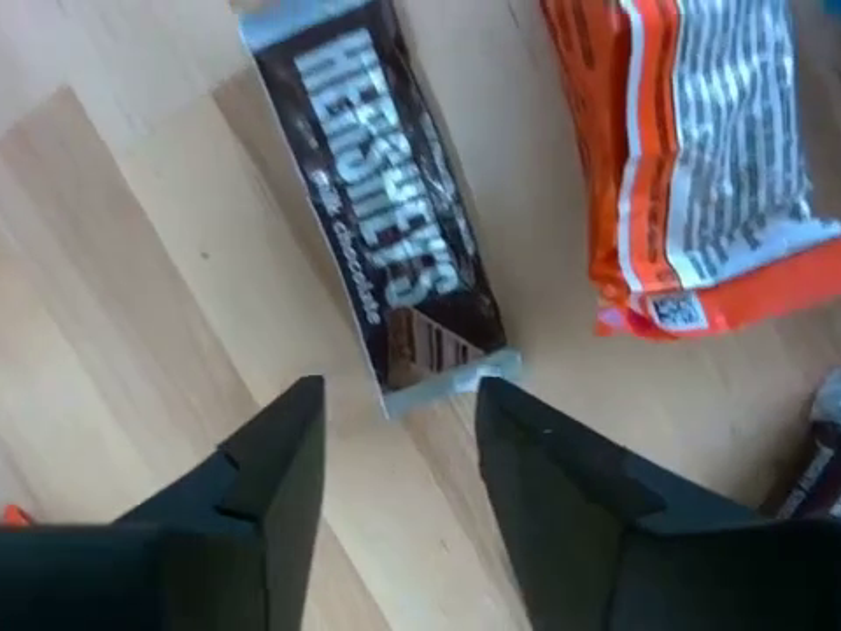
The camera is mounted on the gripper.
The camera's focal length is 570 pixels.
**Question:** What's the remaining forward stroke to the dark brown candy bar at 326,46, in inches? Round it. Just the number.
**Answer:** 1

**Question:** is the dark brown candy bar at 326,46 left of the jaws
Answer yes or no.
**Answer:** yes

